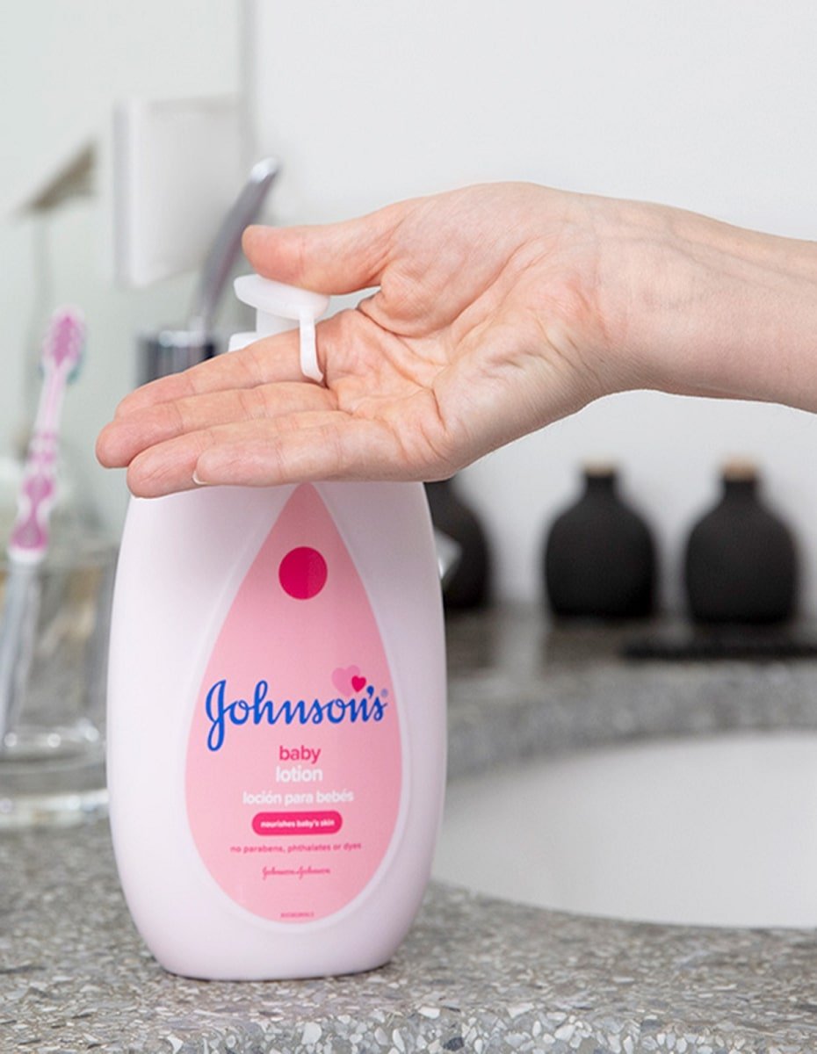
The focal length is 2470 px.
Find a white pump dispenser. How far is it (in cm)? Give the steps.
Pixel: (276, 712)
Opposite edges: (265, 976), (292, 291)
Apparent size = sqrt((292 - 265)**2 + (976 - 291)**2) = 686 px
Real size ~ 20.7 cm
Distance = focal length * real size / apparent size = 2470 * 20.7 / 686 = 74.5 cm
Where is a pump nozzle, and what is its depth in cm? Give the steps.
Pixel: (281, 315)
Opposite edges: (241, 277), (322, 375)
Apparent size = sqrt((322 - 241)**2 + (375 - 277)**2) = 127 px
Real size ~ 4.0 cm
Distance = focal length * real size / apparent size = 2470 * 4.0 / 127 = 77.8 cm
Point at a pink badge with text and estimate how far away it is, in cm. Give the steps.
Pixel: (294, 728)
Opposite edges: (288, 918), (307, 485)
Apparent size = sqrt((307 - 288)**2 + (918 - 485)**2) = 433 px
Real size ~ 13.1 cm
Distance = focal length * real size / apparent size = 2470 * 13.1 / 433 = 74.7 cm
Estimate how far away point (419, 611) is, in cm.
76.2
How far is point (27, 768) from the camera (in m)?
0.992
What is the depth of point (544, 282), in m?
0.751
